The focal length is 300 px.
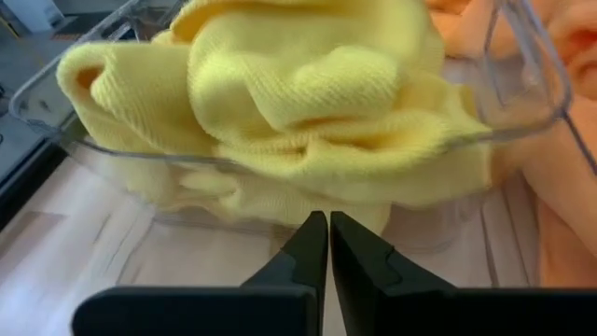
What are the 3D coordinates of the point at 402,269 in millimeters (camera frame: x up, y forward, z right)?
(-21, 64, 22)

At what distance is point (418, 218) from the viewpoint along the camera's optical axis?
0.19 metres

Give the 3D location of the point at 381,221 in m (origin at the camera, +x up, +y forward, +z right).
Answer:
(-0.025, 0.150, 0.040)

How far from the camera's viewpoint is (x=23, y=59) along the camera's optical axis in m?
2.62

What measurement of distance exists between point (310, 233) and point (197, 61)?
0.08m

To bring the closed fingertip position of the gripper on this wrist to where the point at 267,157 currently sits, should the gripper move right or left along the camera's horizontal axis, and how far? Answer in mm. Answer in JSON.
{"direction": "left", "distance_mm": 23}

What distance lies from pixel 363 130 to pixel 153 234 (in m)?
0.18

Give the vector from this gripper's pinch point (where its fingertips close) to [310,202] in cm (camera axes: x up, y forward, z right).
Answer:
(0.5, 2.8, -0.6)

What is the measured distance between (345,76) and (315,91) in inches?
0.44

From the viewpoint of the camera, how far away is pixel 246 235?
0.20 meters

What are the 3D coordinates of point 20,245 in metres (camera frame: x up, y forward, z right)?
(-0.057, 0.229, -0.214)

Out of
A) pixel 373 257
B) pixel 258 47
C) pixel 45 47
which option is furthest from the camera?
pixel 45 47

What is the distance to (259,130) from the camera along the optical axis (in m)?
0.12

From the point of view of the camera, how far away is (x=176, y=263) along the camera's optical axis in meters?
0.20

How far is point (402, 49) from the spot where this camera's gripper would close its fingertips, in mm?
87

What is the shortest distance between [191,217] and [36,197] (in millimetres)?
154

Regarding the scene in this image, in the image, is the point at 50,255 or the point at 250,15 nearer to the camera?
the point at 250,15

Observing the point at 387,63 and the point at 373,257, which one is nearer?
the point at 373,257

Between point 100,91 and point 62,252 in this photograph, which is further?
point 62,252

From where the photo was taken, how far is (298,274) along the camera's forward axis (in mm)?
62

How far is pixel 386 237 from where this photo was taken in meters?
0.19

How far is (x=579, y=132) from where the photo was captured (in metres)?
0.15

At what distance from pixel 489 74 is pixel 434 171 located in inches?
8.72

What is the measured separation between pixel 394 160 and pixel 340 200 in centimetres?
3.5

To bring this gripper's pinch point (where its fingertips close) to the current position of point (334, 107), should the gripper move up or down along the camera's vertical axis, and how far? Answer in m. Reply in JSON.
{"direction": "up", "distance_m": 0.041}

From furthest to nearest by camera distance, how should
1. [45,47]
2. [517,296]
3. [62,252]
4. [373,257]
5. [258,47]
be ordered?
[45,47], [62,252], [258,47], [373,257], [517,296]

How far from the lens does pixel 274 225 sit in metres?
0.21
